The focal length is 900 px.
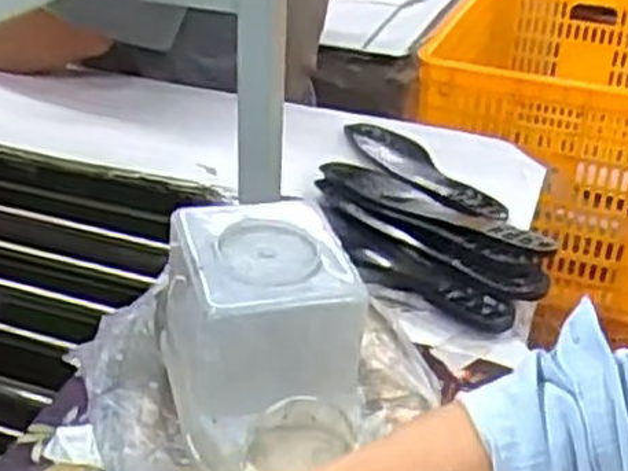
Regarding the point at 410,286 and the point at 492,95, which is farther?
the point at 492,95

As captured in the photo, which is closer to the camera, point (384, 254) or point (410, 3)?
point (384, 254)

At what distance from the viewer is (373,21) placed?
5.429 ft

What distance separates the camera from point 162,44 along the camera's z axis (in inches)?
45.92

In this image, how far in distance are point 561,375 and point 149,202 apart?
2.311 ft

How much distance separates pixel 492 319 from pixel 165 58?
0.655 meters

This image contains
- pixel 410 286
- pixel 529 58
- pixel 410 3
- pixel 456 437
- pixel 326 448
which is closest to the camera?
pixel 456 437

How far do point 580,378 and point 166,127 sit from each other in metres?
0.827

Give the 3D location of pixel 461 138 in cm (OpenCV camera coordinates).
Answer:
(17.8, -11.8, 109.1)

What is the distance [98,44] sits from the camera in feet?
3.838

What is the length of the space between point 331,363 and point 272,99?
13.14 inches

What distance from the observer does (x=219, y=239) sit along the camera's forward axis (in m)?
0.546

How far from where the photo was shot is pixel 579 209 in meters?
1.434

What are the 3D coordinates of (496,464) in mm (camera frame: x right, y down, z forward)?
(71, 89, 348)

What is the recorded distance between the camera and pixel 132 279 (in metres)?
0.893

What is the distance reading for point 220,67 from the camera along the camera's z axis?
1.204 m

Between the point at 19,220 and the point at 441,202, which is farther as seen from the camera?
the point at 19,220

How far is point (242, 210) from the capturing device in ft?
1.920

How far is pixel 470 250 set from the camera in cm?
80.3

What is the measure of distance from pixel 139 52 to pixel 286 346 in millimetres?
765

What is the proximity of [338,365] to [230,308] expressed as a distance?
83 mm

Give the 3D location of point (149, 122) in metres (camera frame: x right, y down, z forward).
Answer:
(-0.203, -0.139, 1.118)

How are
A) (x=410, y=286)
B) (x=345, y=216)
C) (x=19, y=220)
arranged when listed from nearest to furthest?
(x=410, y=286)
(x=345, y=216)
(x=19, y=220)
